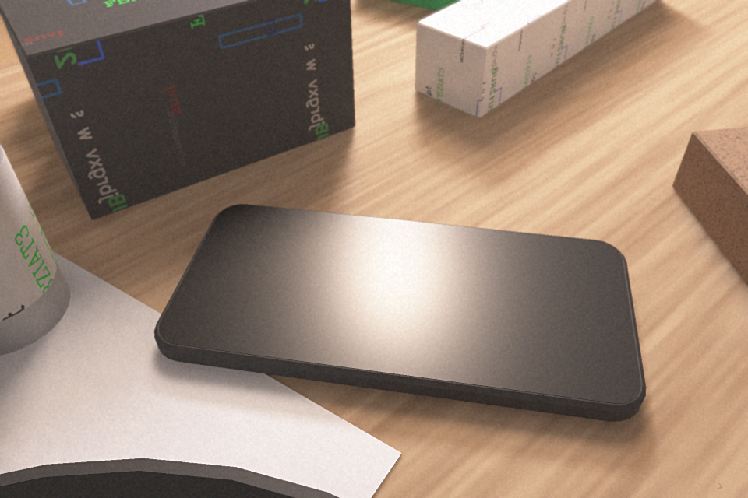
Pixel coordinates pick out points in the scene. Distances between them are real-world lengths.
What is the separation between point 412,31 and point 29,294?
10.82 inches

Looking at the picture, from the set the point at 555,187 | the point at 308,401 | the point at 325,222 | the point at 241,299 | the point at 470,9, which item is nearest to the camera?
the point at 308,401

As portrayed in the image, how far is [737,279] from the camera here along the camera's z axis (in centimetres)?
24.3

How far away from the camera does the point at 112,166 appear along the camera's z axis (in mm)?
263

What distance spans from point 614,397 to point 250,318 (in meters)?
0.12

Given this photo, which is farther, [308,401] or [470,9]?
[470,9]

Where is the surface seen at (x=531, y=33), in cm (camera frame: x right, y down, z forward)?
(7.8, -10.8, 32.5)

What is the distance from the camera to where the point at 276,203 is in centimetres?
28.0

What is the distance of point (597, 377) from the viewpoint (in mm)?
201

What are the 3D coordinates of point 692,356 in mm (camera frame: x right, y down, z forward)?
(106, 36, 217)

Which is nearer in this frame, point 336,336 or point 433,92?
point 336,336

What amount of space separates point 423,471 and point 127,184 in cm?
17.0

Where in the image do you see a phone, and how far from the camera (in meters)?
[412, 310], 0.222 meters

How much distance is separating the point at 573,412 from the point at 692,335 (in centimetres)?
5.9

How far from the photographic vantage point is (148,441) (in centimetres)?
19.6

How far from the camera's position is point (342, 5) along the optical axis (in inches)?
10.97

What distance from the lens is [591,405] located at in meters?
0.20

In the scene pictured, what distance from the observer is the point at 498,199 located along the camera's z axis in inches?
11.01
